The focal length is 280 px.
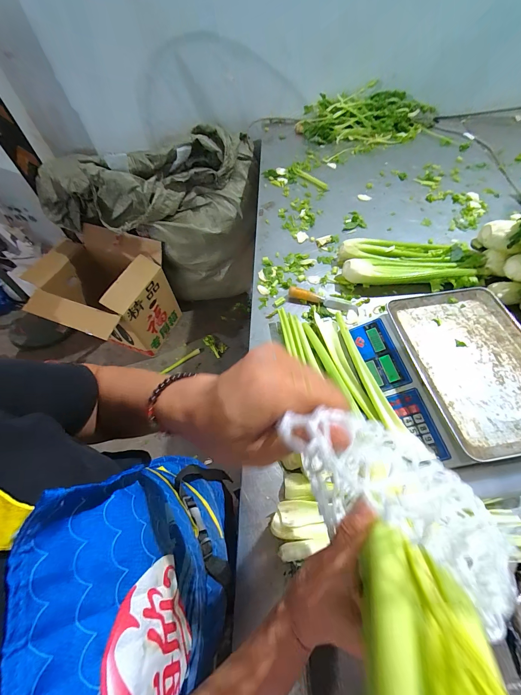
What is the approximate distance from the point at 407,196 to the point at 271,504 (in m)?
1.04

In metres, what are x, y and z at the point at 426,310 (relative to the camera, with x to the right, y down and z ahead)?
(0.347, -0.077, 0.581)

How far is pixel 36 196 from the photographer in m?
1.40

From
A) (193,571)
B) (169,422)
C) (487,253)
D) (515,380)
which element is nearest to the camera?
(169,422)

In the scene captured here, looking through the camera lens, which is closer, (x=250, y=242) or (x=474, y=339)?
(x=474, y=339)

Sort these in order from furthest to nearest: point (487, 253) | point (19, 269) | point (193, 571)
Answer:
1. point (19, 269)
2. point (487, 253)
3. point (193, 571)

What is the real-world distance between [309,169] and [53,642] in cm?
129.1

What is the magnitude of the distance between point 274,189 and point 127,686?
1.15 meters

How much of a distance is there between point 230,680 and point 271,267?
29.38 inches

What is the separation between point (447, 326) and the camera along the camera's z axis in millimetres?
558

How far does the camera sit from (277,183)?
1.02 meters

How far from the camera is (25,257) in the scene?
1.69m

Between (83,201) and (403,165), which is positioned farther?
(83,201)

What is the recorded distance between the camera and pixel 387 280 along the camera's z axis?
72.4 centimetres

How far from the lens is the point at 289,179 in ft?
3.39

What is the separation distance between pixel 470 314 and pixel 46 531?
71.5 cm

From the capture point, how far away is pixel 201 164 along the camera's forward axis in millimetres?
1197

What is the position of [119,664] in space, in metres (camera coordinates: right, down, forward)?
(-0.080, 0.180, 0.158)

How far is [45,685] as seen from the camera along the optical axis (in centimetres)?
13.4

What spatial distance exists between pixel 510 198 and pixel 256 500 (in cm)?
120.3

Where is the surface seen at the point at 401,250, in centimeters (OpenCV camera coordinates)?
(38.7, -26.6, 76.5)

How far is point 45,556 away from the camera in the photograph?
15.5cm

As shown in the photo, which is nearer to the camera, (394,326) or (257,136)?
(394,326)
